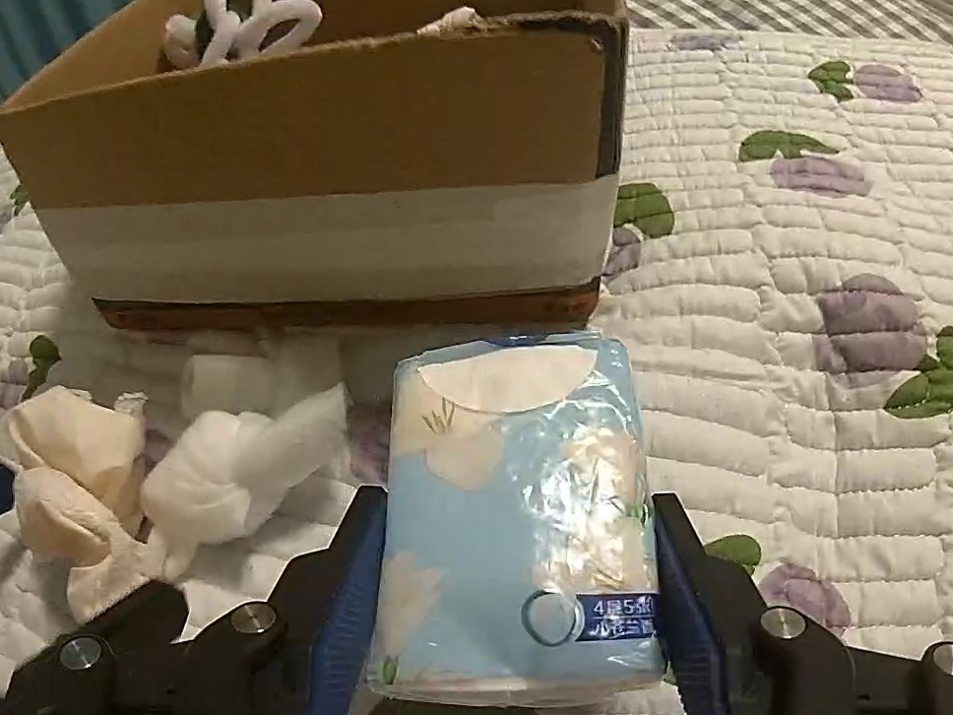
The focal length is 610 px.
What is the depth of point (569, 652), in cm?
9.0
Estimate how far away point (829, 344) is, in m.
0.192
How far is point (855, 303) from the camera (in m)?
0.198
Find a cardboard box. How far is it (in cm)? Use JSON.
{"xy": [368, 175], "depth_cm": 16.3}
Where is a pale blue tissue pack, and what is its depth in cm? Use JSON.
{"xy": [521, 536], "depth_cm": 10.1}
